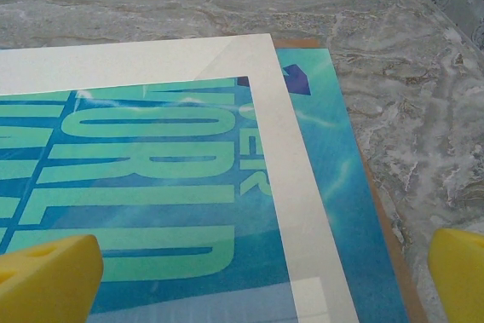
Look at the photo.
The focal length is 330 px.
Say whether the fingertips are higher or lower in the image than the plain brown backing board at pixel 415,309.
Higher.

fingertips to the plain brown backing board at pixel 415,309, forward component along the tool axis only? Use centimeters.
2.5cm.

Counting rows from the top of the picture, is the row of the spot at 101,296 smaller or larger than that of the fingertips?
Larger.

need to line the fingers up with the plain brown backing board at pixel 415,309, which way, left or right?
Right.

